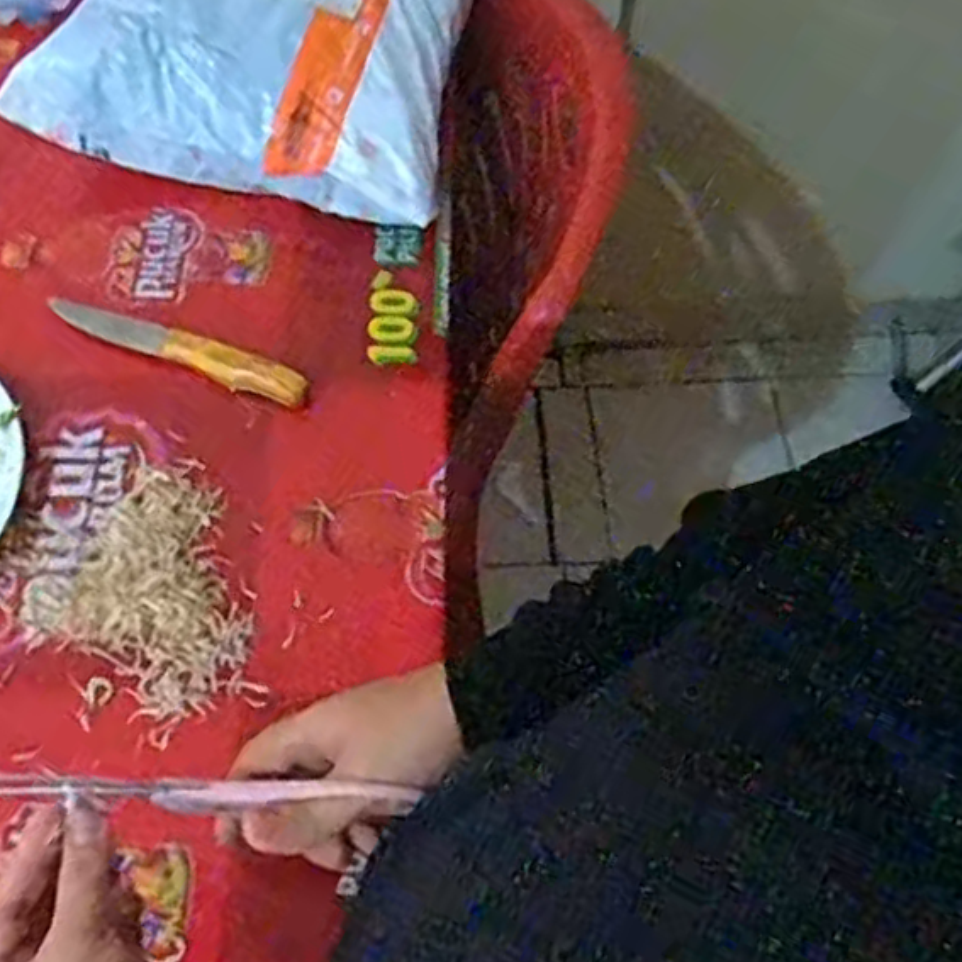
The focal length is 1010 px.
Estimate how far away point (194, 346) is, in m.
0.70
